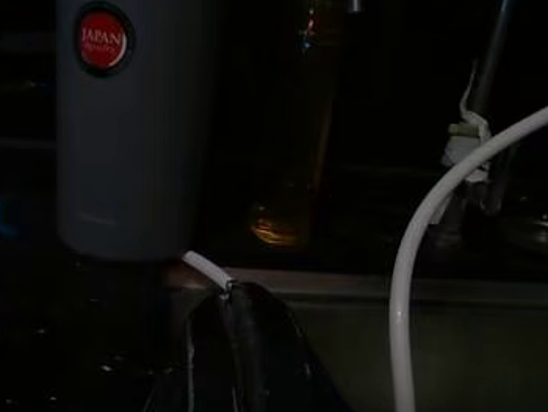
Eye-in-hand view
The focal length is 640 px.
- How wide is the red label near [104, 35] from the gripper's point of view? Measure in centimeters. A rough figure will do.
- I'd estimate 3 cm.
- Can you tell me which is farther away, the tap near [486, 193] or the white hose near [514, 133]?
- The tap is the farther one.
